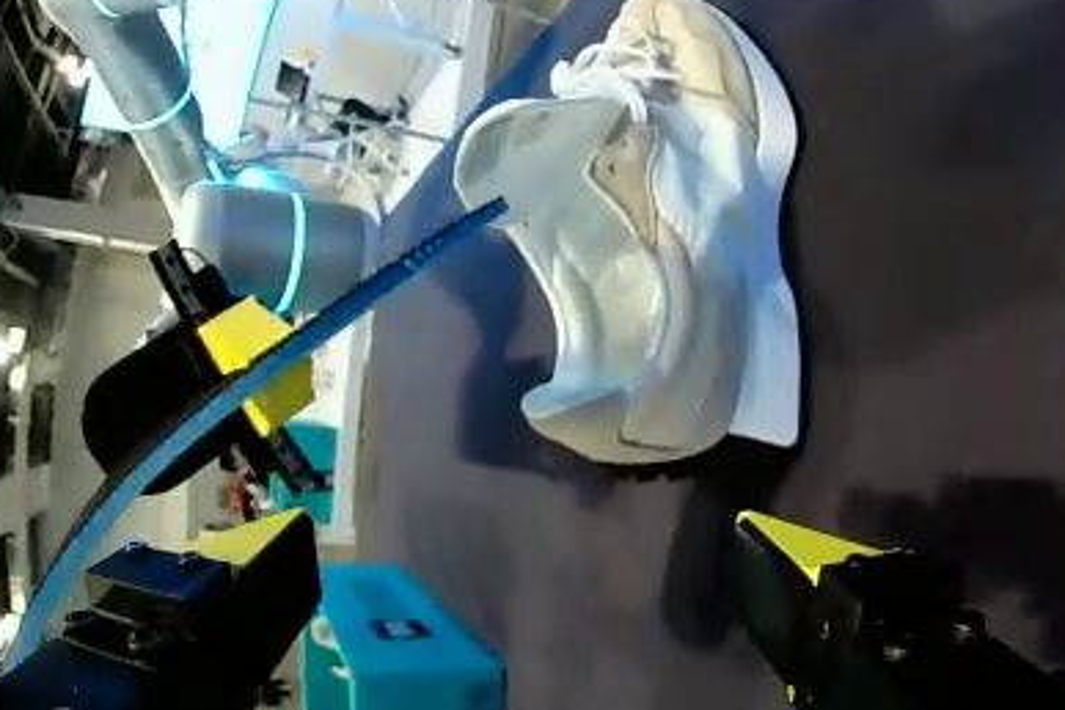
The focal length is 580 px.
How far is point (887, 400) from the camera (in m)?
0.210
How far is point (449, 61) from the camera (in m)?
3.188
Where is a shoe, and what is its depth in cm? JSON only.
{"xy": [656, 262], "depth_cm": 22.8}
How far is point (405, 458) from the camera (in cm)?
79.3
